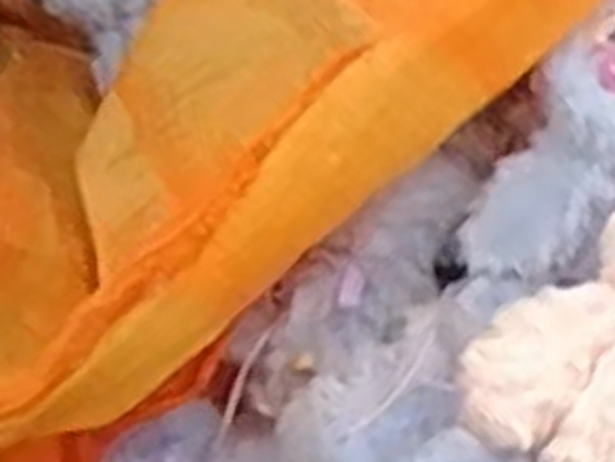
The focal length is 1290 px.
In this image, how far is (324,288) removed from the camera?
691mm

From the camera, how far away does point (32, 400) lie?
53.6 cm

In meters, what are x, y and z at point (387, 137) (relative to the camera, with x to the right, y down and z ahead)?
(0.036, -0.042, 0.581)

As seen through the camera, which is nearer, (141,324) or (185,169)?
(141,324)

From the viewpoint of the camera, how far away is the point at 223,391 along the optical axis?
2.355 ft

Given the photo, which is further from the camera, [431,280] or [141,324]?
[431,280]

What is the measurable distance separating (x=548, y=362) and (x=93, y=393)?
0.664ft

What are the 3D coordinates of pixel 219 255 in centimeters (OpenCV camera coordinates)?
(-3.7, 1.0, 55.7)

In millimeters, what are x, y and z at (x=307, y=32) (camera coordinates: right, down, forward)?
(0, -109, 710)

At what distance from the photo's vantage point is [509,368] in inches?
23.41

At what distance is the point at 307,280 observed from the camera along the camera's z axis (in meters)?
0.694

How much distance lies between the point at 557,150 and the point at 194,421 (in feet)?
0.817

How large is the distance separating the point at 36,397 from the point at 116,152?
179 mm

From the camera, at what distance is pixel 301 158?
22.30 inches

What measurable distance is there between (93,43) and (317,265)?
9.67 inches

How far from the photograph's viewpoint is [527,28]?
1.987ft

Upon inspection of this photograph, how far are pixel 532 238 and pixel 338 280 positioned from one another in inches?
4.30

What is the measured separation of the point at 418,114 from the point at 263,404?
0.194m

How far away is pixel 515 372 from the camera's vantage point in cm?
59.3

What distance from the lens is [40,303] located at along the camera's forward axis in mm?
632
